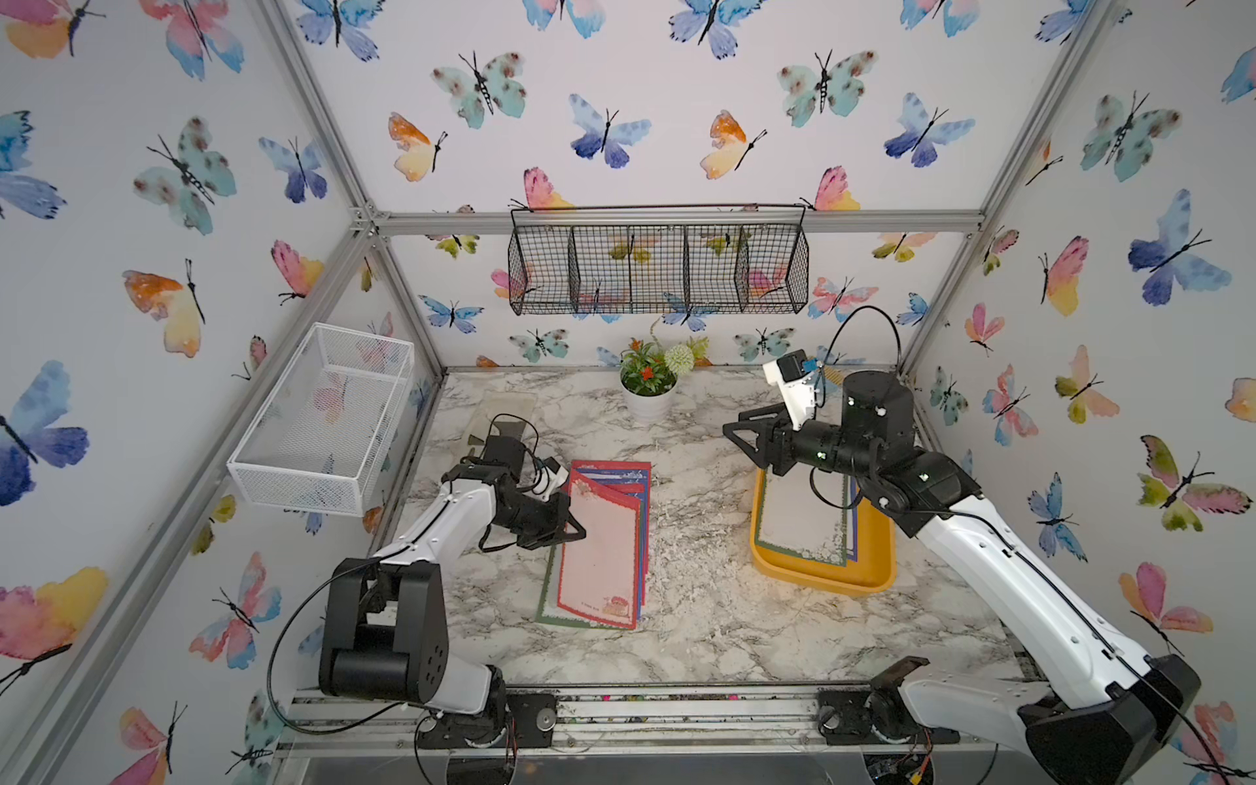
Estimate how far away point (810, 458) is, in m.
0.601
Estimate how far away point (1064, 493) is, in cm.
80.5
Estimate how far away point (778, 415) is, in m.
0.621
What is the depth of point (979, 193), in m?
0.931
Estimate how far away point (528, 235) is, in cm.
95.4
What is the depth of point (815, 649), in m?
0.827
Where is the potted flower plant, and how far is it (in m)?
(649, 373), 1.016 m
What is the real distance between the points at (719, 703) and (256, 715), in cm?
67.6
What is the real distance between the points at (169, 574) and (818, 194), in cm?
109.9
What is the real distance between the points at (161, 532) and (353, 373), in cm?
35.4
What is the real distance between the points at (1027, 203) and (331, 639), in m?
1.223
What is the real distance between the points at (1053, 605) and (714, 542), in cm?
56.8
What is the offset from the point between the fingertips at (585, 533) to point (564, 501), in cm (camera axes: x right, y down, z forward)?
-2.4, -6.8, -7.1
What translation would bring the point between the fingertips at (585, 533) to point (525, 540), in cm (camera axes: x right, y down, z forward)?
-8.8, -0.3, -6.1
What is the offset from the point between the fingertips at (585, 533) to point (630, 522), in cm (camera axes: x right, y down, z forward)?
7.5, 0.5, 11.1
